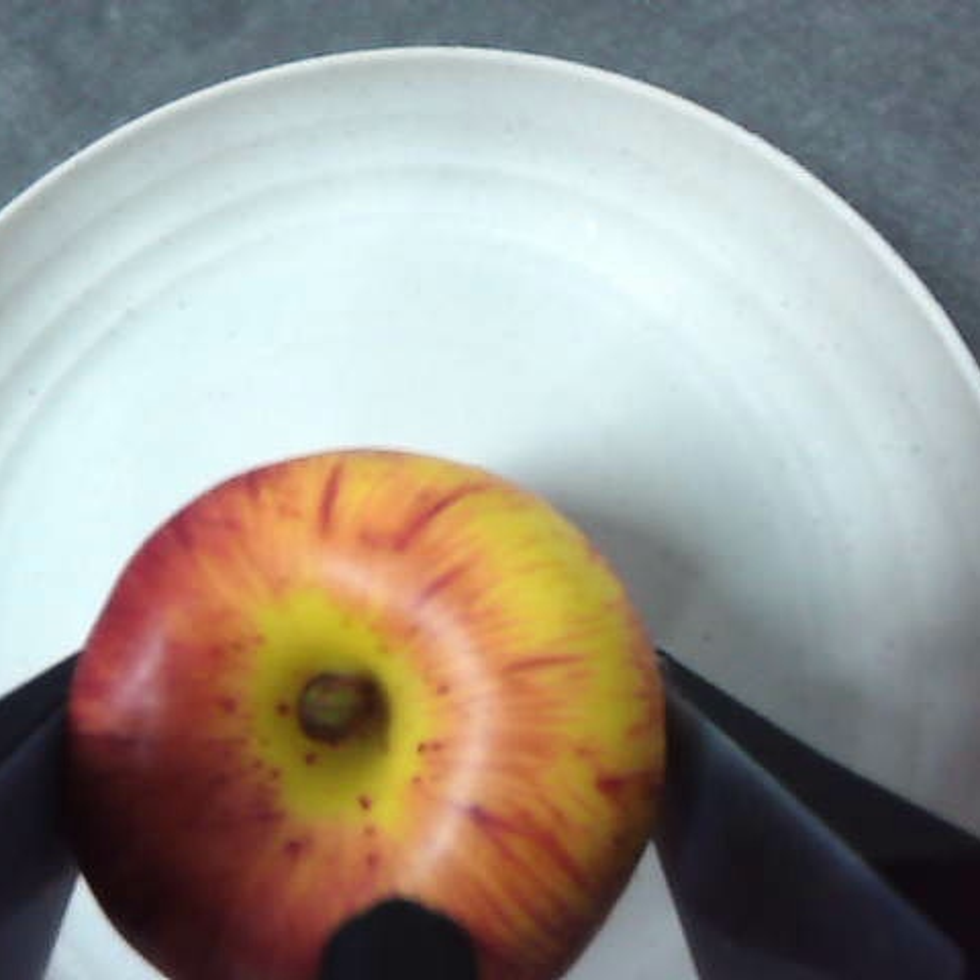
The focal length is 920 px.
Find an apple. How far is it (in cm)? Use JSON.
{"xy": [368, 682], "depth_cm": 9.4}
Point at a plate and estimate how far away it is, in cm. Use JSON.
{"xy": [523, 266], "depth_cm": 17.1}
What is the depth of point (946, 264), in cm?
15.4
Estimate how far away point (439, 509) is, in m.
0.097
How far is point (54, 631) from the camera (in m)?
0.176
